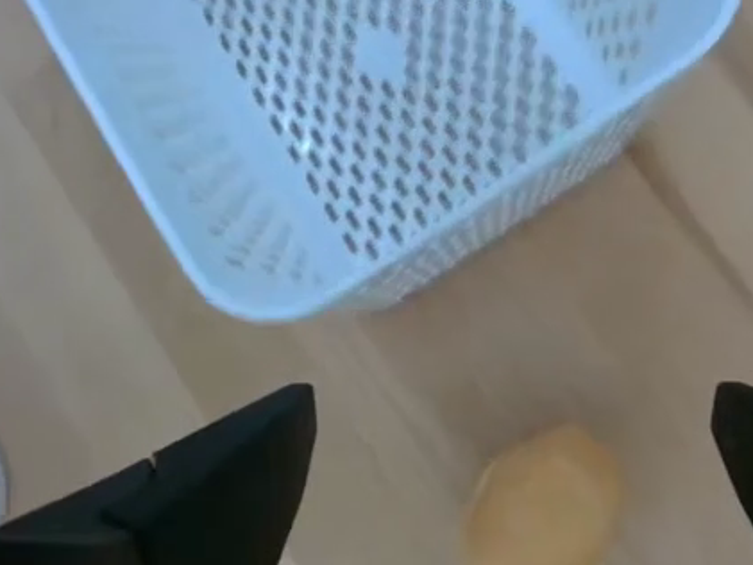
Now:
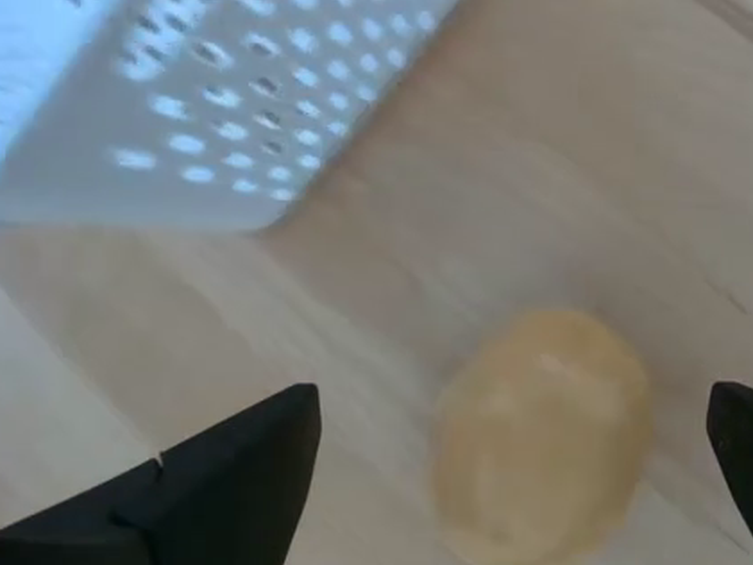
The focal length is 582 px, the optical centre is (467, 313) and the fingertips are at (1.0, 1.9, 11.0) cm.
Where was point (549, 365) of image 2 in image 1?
[559, 462]
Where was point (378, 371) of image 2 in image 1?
[435, 444]
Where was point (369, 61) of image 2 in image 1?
[487, 222]
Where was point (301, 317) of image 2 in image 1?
[384, 391]
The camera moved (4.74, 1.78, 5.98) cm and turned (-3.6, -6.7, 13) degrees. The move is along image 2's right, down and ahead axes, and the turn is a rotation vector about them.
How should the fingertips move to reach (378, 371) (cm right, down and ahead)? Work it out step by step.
In image 1: (435, 444)
Lens distortion: small
With the camera's turn undone = (435, 444) rotated by (3.6, 6.7, -13) degrees = (528, 403)
Disparity in x = 528 - 378 = 150 px
Pixels from centre = 528 - 467 = 61 px
Depth = (focal length * move right - pixels from centre * move ahead) / disparity = (582 * 4.74 - 61 * 5.98) / 150 = (2758.68 - 364.78) / 150 = 2393.9 / 150 = 16.0 cm
Right of the camera = (x - centre x) * depth / focal length = (378 - 467) * 16.0 / 582 = -2.4 cm
Down from the camera = (y - centre y) * depth / focal length = (371 - 313) * 16.0 / 582 = 1.6 cm
From the fingertips = (right, down, depth) - fingertips = (-2.4, 1.6, 16.0) - (1.0, 1.9, 11.0) = (-3.4, -0.3, 5.0) cm
Would closing now pinch that exact spot? no
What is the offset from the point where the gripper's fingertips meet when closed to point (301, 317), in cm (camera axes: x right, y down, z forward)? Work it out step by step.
In image 1: (384, 391)
Lens distortion: small
With the camera's turn undone = (384, 391) rotated by (3.6, 6.7, -13) degrees = (468, 363)
Disparity in x = 468 - 301 = 167 px
Pixels from centre = 468 - 467 = 1 px
Depth = (focal length * move right - pixels from centre * move ahead) / disparity = (582 * 4.74 - 1 * 5.98) / 167 = (2758.68 - 5.98) / 167 = 2752.7 / 167 = 16.5 cm
Right of the camera = (x - centre x) * depth / focal length = (301 - 467) * 16.5 / 582 = -4.7 cm
Down from the camera = (y - centre y) * depth / focal length = (317 - 313) * 16.5 / 582 = 0.1 cm
From the fingertips = (right, down, depth) - fingertips = (-4.7, 0.1, 16.5) - (1.0, 1.9, 11.0) = (-5.7, -1.8, 5.5) cm
Would closing now pinch that exact spot? no
